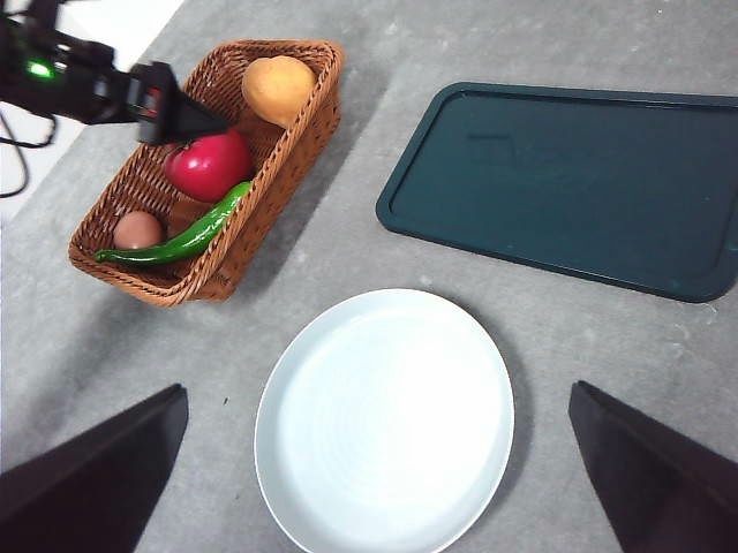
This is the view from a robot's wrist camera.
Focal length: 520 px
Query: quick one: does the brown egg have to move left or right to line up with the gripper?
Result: right
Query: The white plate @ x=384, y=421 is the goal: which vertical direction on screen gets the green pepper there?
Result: down
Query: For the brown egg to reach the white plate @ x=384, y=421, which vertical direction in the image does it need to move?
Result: down
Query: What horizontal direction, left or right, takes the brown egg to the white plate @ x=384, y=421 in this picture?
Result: right
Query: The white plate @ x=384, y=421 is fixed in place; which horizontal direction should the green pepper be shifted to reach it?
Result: right
